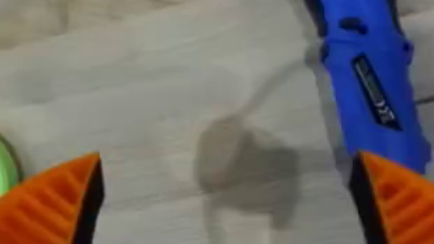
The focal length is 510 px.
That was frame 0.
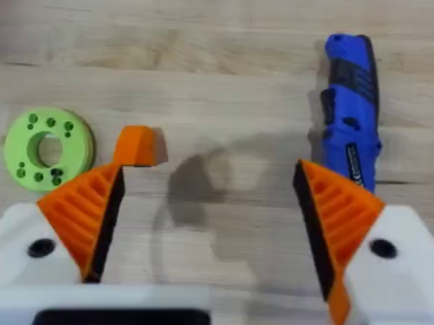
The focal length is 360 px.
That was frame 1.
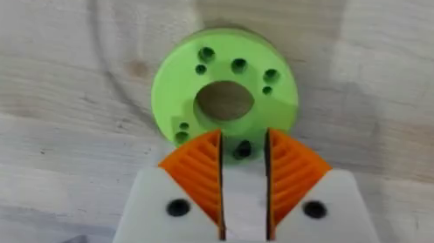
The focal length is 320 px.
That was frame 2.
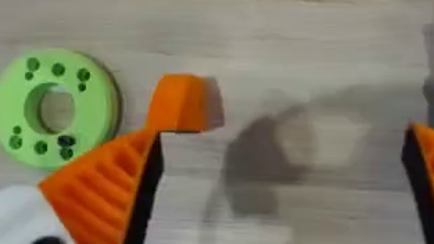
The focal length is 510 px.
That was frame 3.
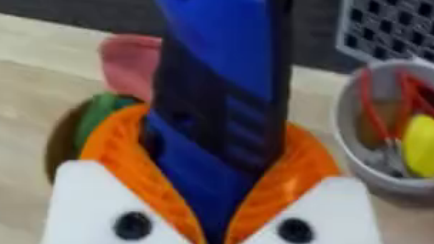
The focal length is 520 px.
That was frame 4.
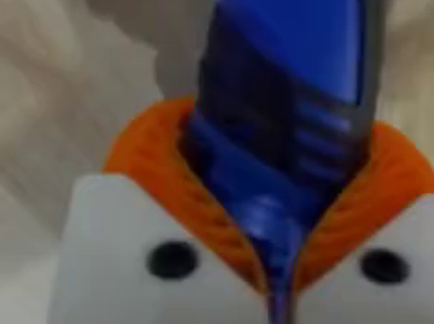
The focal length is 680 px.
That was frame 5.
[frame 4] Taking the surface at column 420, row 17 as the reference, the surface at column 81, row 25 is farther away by 0.581 m.
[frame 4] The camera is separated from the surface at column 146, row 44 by 0.647 m.
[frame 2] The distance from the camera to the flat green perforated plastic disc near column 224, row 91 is 0.209 m.
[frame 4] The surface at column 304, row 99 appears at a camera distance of 0.674 m.
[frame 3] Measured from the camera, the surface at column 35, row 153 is 0.383 m away.
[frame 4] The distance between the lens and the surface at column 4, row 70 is 0.789 m.
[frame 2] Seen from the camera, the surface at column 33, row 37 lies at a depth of 0.203 m.
